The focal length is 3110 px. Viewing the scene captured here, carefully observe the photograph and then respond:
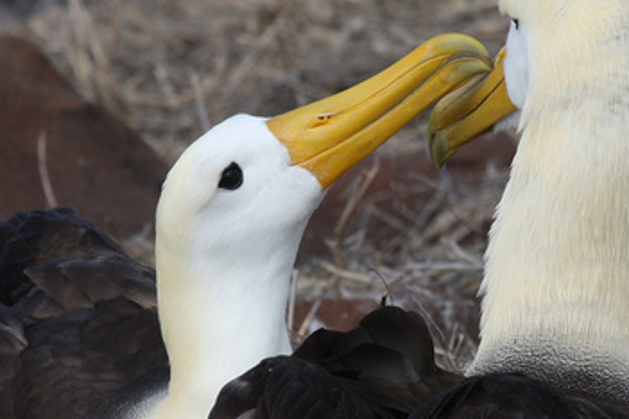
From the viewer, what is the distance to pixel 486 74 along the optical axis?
687 cm

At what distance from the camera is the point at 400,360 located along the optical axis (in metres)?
6.21

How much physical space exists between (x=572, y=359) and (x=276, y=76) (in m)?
7.15

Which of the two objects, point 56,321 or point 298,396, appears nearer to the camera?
point 298,396

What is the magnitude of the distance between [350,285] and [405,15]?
4.53m

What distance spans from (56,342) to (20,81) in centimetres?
451

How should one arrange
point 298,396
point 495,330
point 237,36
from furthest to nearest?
point 237,36, point 495,330, point 298,396

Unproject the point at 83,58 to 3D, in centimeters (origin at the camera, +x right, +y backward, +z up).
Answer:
(-102, -1368, 67)

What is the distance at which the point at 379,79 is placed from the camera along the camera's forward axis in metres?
6.73

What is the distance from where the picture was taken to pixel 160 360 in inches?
287

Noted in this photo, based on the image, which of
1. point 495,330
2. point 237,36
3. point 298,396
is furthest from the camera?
point 237,36

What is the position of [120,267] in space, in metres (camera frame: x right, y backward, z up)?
(-0.51, -8.11, -0.15)

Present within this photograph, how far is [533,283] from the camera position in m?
6.31

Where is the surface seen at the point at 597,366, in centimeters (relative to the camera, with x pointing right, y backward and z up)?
(57, -624, -31)

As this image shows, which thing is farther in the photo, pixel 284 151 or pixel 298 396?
pixel 284 151

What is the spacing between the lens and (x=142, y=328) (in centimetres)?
748

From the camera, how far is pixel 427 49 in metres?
6.76

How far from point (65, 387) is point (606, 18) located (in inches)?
65.8

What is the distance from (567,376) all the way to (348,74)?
723 centimetres

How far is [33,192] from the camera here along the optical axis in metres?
11.3

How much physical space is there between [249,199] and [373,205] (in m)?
4.74

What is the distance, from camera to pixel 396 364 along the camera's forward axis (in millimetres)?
6217
